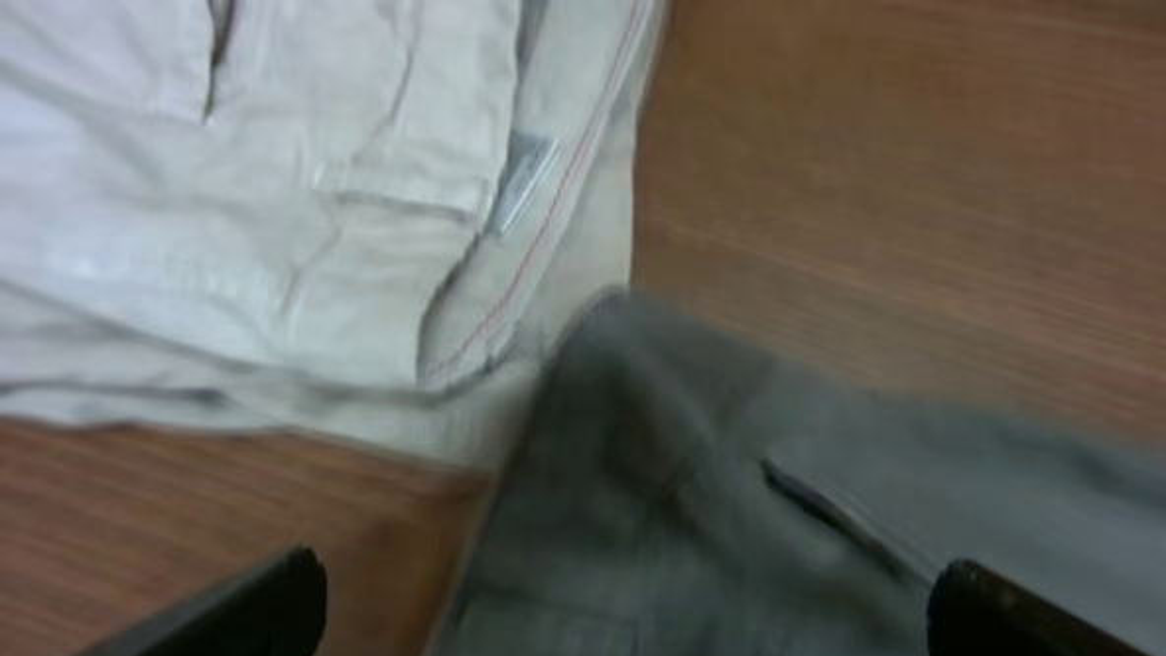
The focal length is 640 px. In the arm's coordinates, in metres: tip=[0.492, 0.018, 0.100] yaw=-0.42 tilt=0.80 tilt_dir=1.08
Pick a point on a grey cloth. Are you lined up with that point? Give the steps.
Grey cloth: at (662, 591)
Spot straight below the gripper: (604, 581)
Gap right in the picture ≈ 0.018 m
Gap up in the picture ≈ -0.003 m
Picture right, in the arm's axes = (cos(yaw), sin(yaw)) = (cos(-0.42), sin(-0.42)) = (0.913, -0.408)
Picture up, in the arm's axes = (-sin(yaw), cos(yaw)) = (0.408, 0.913)
Move = gap right · picture right + gap up · picture up = 0.018 · (0.913, -0.408) + (-0.003) · (0.408, 0.913) = (0.015, -0.010) m
Target = tip + move = (0.492, 0.018) + (0.015, -0.010) = (0.507, 0.008) m
Length of the move = √(0.015² + (-0.010)²) = 0.018 m
Lined up (within 0.02 m)? 0.018 < 0.02, so yes
